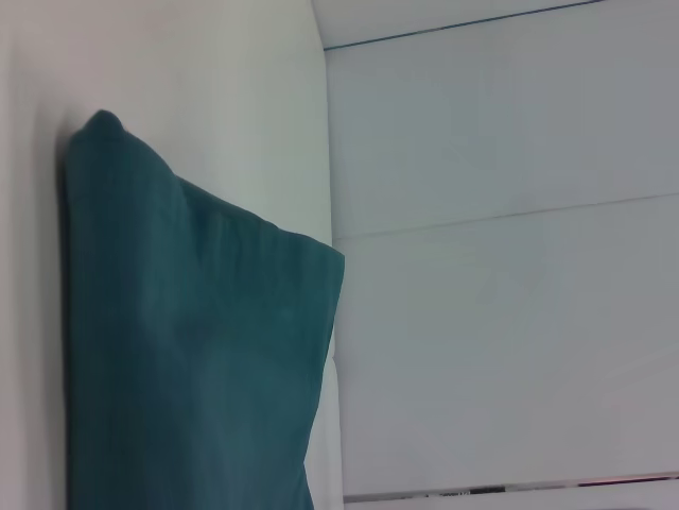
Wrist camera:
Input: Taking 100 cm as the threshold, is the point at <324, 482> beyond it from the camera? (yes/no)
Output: No.
